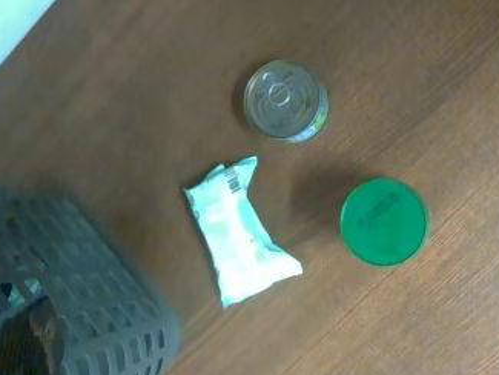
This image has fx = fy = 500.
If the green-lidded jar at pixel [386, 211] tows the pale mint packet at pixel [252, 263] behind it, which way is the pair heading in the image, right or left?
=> right
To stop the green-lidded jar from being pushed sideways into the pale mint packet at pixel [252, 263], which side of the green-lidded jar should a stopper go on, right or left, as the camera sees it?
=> left
